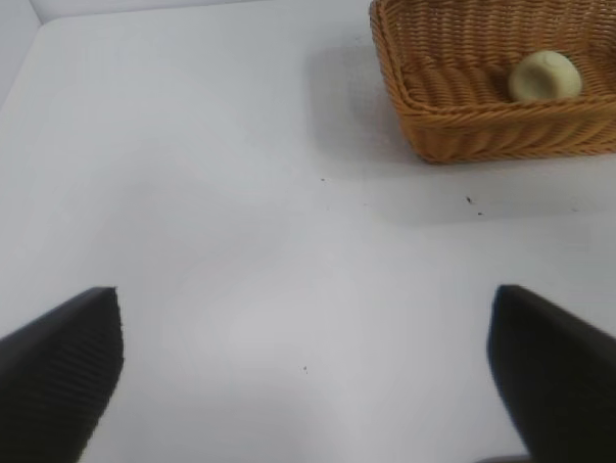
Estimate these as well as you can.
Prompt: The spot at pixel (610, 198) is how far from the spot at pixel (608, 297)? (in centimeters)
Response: Around 9.5 centimeters.

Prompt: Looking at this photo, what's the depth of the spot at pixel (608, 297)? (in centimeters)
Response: 37.5 centimeters or so.

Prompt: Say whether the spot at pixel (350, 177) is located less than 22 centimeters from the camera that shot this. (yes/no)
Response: no

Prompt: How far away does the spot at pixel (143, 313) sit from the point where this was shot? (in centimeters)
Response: Close to 38.0 centimeters.

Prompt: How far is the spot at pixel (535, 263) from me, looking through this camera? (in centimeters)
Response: It's 39.3 centimeters away.

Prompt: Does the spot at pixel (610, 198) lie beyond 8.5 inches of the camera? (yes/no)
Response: yes

